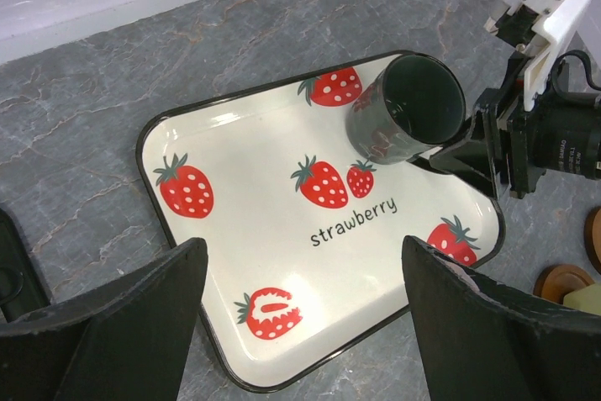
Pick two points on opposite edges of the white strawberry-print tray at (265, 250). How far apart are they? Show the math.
Real size ≈ 26.9 cm
Opposite edges: (239, 93), (383, 323)
Apparent size = √((383 - 239)² + (323 - 93)²) = 271 px
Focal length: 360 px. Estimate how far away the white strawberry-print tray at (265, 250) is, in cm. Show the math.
Depth = focal length · real size / apparent size = 360 · 26.9 / 271 = 35.7 cm
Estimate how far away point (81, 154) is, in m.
0.312
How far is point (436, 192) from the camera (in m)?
0.423
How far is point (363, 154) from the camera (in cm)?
39.6
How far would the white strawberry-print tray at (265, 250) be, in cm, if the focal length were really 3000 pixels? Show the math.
Depth = focal length · real size / apparent size = 3000 · 26.9 / 271 = 297.8 cm
